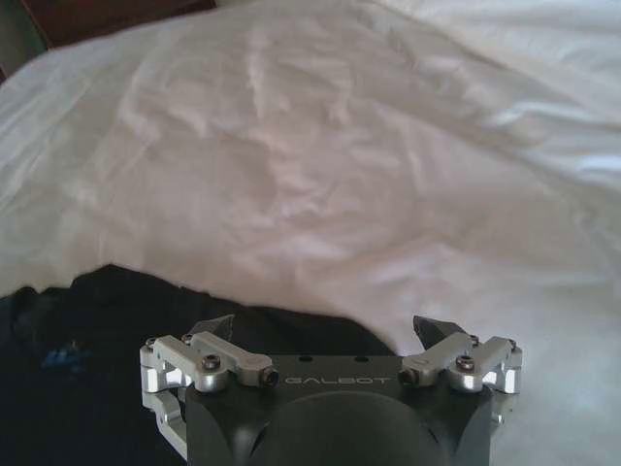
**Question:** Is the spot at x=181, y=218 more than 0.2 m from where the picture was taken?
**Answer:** yes

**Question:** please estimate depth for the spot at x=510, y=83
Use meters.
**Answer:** roughly 0.480 m

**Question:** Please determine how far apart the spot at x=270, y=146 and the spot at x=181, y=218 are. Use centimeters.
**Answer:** roughly 15.5 cm

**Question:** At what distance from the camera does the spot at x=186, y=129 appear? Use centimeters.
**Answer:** roughly 59.1 cm

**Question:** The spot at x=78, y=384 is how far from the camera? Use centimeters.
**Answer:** roughly 26.7 cm

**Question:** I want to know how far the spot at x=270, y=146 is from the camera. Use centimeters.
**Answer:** roughly 50.6 cm

